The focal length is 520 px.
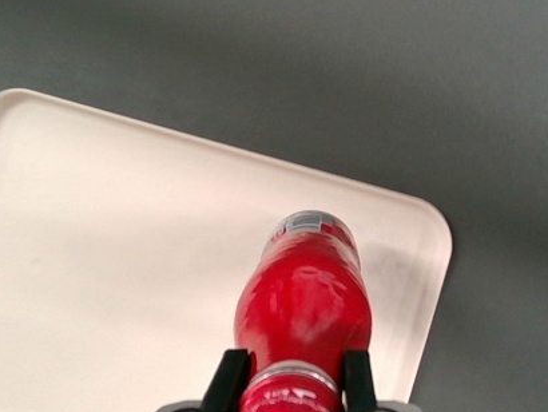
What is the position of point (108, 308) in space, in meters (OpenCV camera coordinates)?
(-0.127, 0.079, 0.411)

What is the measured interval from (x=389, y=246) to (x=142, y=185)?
7.70 inches

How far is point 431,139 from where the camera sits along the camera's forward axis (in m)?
0.379

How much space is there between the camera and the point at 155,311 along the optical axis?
405mm

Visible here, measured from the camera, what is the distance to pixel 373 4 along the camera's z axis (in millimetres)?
387

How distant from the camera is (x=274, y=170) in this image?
15.54 inches

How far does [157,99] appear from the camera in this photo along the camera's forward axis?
1.343ft

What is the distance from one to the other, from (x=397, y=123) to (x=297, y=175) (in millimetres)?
85

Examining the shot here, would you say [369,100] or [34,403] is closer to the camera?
[369,100]

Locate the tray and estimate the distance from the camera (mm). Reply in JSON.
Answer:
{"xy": [90, 269], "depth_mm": 414}

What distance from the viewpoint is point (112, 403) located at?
1.341 ft

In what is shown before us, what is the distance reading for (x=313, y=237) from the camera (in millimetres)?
203

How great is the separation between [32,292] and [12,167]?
0.099 metres

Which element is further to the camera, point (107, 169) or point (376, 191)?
point (107, 169)

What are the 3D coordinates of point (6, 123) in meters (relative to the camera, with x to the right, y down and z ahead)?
(-0.212, -0.065, 0.427)

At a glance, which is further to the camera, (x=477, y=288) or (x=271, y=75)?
(x=271, y=75)

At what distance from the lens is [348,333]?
0.153 metres

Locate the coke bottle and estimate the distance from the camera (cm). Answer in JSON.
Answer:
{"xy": [298, 323], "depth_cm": 14.9}

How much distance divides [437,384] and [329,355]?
272 mm
